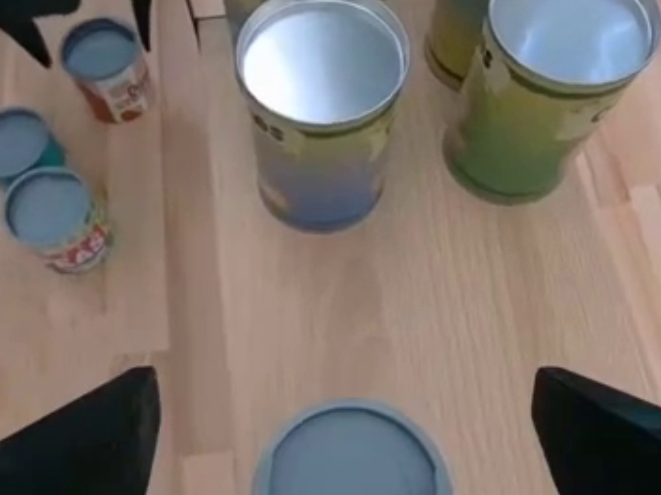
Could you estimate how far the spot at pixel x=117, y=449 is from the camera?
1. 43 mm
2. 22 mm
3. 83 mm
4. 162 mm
3
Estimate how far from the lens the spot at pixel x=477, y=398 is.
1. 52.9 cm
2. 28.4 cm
2
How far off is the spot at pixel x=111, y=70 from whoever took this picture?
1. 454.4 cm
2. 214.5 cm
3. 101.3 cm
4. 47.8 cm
4
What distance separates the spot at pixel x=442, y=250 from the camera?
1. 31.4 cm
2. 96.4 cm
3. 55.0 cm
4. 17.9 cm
1
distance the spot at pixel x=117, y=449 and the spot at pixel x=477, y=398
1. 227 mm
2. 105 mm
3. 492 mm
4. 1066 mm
1
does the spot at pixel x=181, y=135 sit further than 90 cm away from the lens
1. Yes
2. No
2
